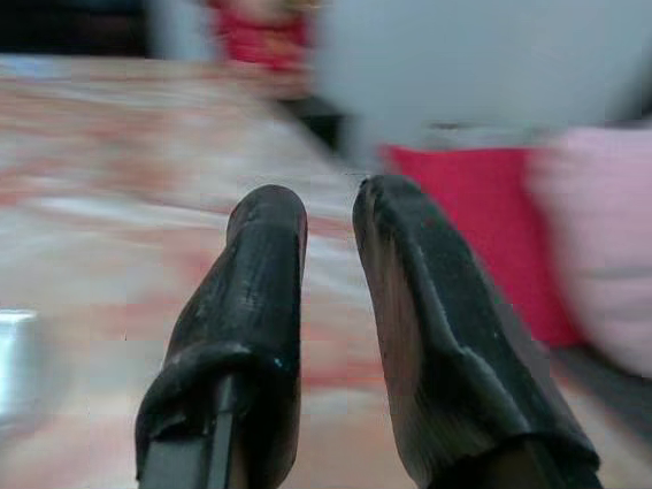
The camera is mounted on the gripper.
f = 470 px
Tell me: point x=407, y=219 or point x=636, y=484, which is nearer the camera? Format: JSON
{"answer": "point x=407, y=219"}

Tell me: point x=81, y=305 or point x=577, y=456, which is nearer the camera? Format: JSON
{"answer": "point x=577, y=456"}

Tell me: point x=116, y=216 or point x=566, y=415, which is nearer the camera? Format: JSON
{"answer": "point x=566, y=415"}

